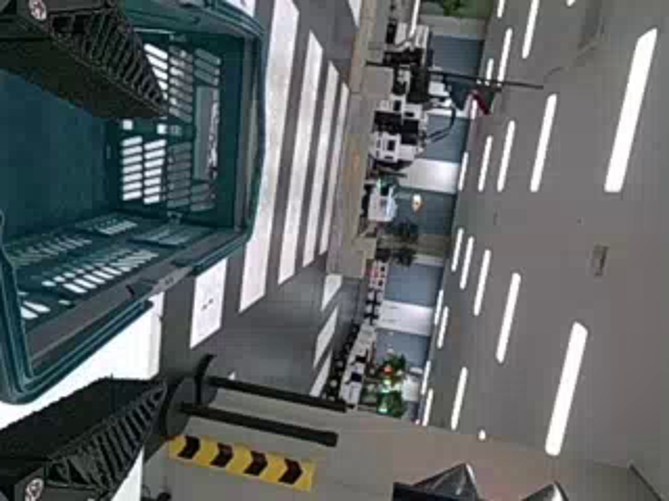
Could you estimate how far the spot at (425, 297) is from the camera? Round it. Reply in plain English.
=> About 13.4 metres.
Which is closest to the camera between the spot at (471, 239) and the spot at (124, 266)? Reply in plain English.
=> Going with the spot at (124, 266).
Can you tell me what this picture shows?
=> It's a sideways view of a large indoor space with long ceiling lights, a striped floor, robot-like equipment in the background, and a teal plastic basket close to black ridged gripper fingers.
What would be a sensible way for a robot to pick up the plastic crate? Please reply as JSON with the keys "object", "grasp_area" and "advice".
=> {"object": "teal plastic crate", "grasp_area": "the rim or upper edge of a side wall", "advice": "Close the fingers over the rim, check the grip is firm, then lift slowly and keep the crate level."}
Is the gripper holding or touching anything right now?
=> The gripper doesn't appear to be holding anything, though one finger reaches over the open teal basket.
whats closer to the camera the spot at (337, 272) or the crate seen at (251, 136)
Reply in plain English.
=> Looks like the crate seen at (251, 136).
What's the distance to the spot at (391, 437) from the camera position? Round it. Reply in plain English.
=> Around 2.8 metres.
